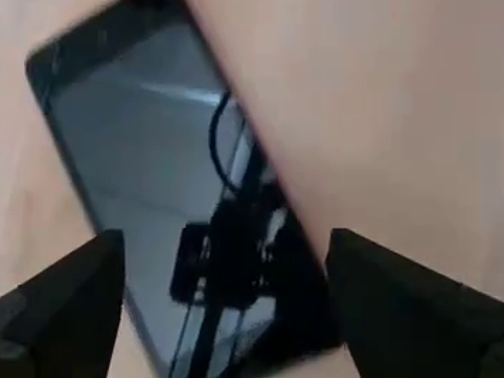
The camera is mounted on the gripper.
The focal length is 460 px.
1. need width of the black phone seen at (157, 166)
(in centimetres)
7.3
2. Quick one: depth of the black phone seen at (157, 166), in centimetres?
18.0
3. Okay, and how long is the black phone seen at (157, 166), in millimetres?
155
